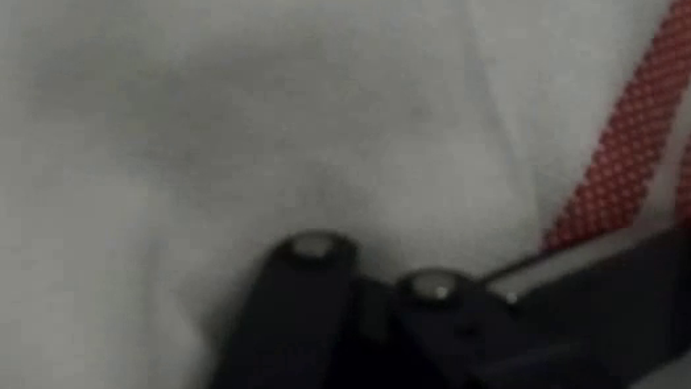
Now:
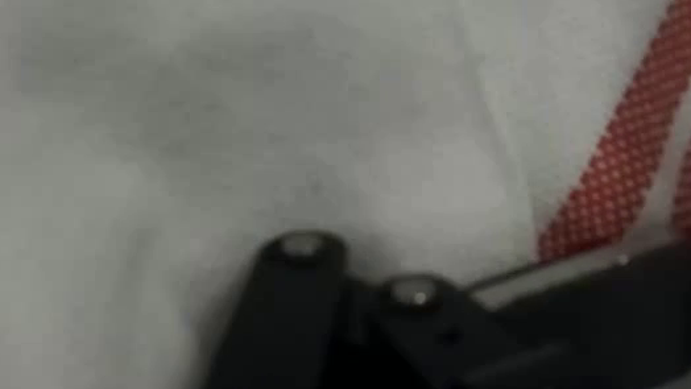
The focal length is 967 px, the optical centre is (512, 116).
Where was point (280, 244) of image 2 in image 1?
moved
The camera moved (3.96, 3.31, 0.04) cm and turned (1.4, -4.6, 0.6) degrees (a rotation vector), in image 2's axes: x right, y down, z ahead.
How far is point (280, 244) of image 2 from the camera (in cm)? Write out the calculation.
In image 1: it moved, so can't triangulate
Depth ~ 12.5 cm
